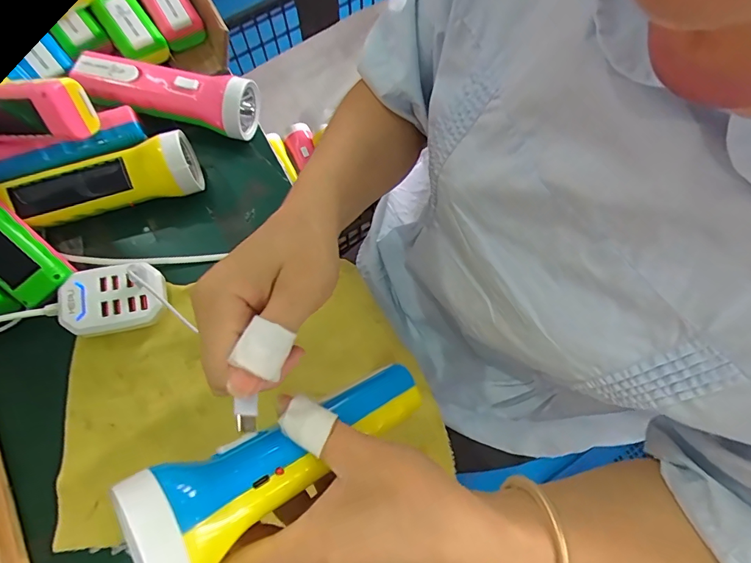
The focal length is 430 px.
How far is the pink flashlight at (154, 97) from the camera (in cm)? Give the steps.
Edge pixels: (73, 67), (260, 113)
Actual size ≈ 18.1 cm
Size in the image = √((260 − 73)² + (113 − 67)²) = 193 px
Depth = focal length × actual size ÷ size in the image = 430 × 18.1 ÷ 193 = 40.3 cm
